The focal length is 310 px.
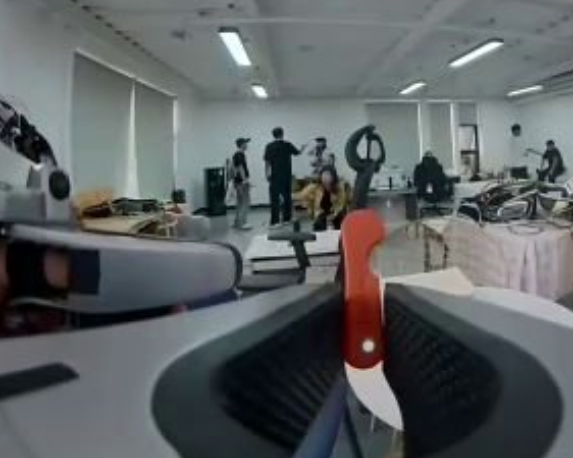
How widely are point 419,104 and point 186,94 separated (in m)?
4.230

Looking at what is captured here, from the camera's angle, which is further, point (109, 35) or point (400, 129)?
point (400, 129)

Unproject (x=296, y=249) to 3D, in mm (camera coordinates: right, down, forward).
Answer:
(49, 103, 1596)

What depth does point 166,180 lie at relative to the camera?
234.88 inches

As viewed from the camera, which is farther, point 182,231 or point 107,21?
point 182,231

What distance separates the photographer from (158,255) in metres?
0.136

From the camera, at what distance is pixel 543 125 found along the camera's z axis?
159.77 inches

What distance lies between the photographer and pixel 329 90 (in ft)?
15.609

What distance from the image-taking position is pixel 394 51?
11.846 ft

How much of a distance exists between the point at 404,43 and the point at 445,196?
252.6 cm

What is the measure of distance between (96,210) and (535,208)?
3.785 m

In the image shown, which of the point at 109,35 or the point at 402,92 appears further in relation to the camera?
the point at 402,92

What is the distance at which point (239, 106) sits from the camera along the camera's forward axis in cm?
517.0

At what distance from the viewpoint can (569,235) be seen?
957mm

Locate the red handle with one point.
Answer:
(361,279)

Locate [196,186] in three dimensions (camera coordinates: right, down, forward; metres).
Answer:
(-1.668, -0.739, 5.818)

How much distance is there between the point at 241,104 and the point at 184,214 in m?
2.084

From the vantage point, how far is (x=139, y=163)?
16.319ft
